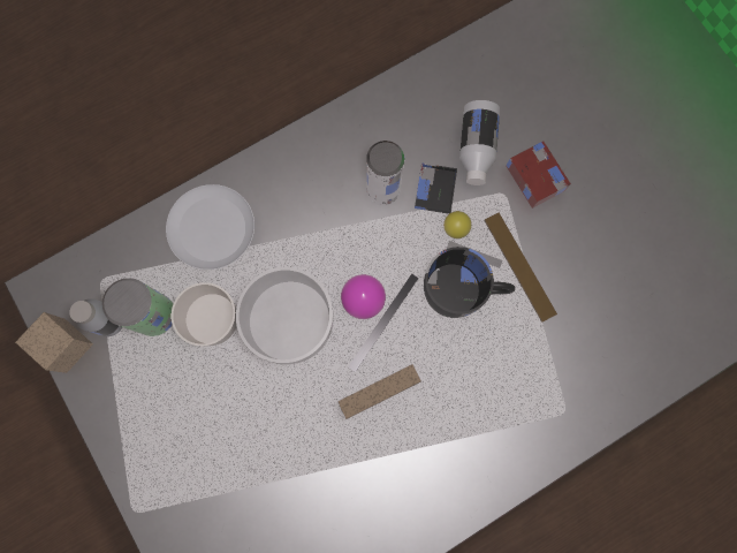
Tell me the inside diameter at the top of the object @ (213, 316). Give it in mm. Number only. 86
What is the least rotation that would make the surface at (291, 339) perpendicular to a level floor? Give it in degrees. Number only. 90
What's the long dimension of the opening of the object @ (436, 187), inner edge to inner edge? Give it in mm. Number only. 68
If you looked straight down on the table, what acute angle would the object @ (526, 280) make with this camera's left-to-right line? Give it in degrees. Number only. 63
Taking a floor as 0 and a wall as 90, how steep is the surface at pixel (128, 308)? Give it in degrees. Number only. 0
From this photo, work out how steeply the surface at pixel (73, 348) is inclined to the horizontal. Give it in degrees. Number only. 89
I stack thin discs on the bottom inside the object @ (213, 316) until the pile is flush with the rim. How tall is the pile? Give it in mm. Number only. 49
